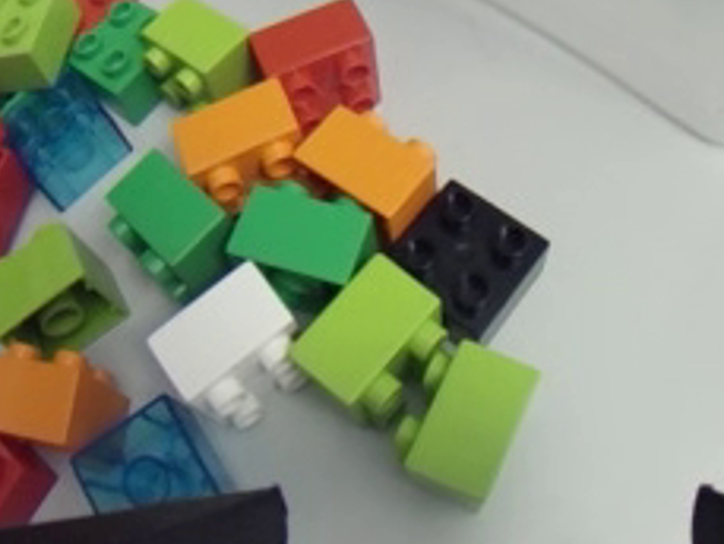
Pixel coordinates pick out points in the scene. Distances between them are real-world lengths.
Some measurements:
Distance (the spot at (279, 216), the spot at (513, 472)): 86 millimetres
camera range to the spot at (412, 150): 176 millimetres
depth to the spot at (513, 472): 173 millimetres
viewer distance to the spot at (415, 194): 175 millimetres
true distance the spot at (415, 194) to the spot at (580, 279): 53 millimetres
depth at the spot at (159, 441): 165 millimetres
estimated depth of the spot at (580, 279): 190 millimetres
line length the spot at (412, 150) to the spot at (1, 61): 133 millimetres
